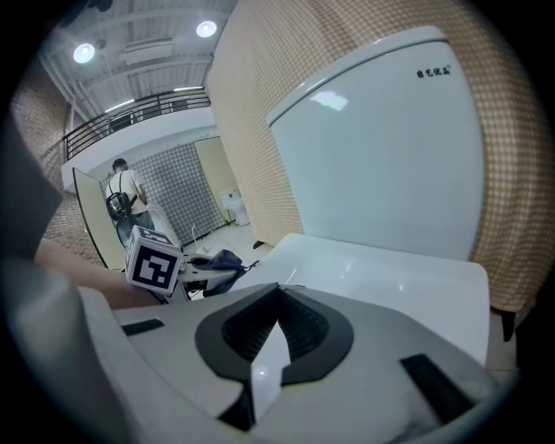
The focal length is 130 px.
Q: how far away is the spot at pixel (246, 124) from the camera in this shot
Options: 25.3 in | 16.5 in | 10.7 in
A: 25.3 in
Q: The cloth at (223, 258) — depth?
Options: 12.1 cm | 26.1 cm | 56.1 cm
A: 26.1 cm
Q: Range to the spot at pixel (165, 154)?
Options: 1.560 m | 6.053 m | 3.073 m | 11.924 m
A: 1.560 m
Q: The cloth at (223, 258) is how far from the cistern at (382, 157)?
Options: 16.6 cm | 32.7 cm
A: 32.7 cm
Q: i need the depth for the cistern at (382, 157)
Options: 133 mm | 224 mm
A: 133 mm
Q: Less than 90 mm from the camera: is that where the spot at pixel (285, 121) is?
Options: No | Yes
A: No
